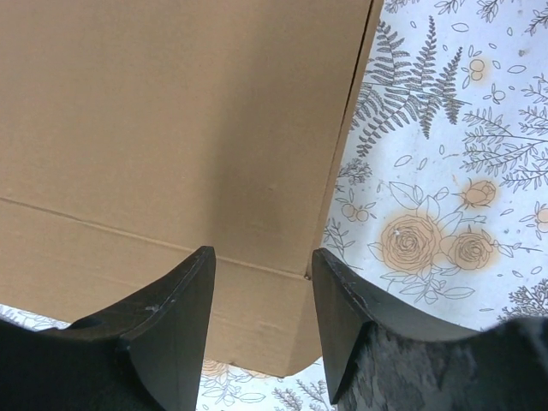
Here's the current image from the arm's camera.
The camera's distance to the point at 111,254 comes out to 212 millimetres.
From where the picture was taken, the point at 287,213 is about 203 millimetres away.
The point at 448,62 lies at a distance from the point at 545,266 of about 153 millimetres.
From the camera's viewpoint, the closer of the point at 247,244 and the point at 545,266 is the point at 247,244.
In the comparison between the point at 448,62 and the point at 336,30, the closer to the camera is the point at 336,30.
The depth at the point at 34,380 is 39 millimetres.
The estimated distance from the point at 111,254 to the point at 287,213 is 105 millimetres.
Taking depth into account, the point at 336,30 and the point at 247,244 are 123 millimetres apart.
